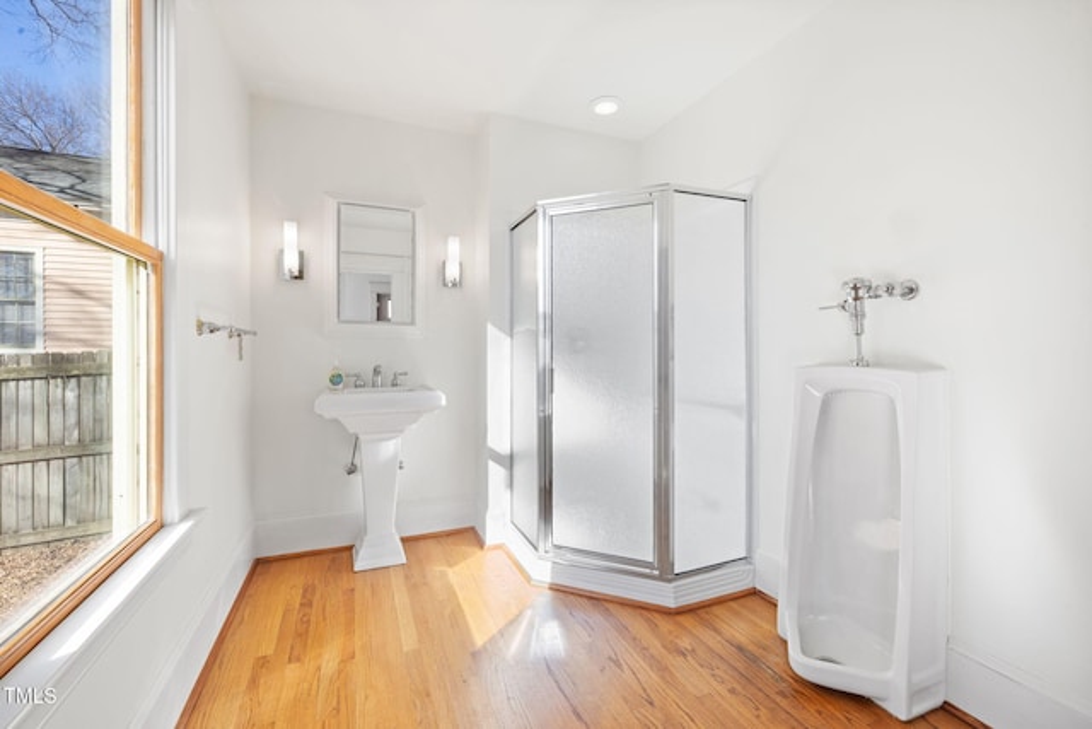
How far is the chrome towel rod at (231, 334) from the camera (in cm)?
178.0
